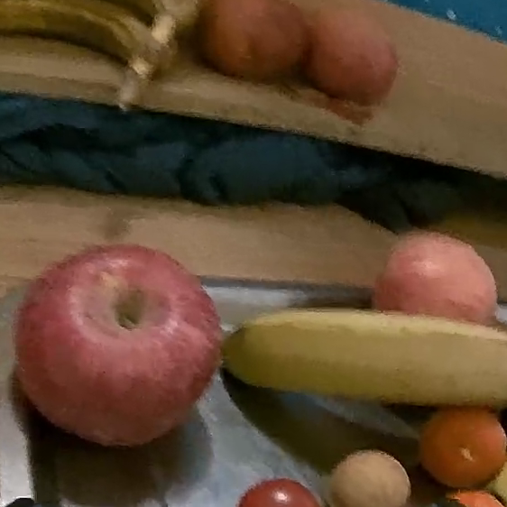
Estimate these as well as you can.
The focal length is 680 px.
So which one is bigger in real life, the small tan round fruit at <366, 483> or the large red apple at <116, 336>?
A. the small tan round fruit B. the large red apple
B.
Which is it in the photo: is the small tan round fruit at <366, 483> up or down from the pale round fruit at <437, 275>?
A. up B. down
B.
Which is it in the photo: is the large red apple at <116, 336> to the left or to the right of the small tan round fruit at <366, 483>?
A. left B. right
A.
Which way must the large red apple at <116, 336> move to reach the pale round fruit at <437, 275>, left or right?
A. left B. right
B.
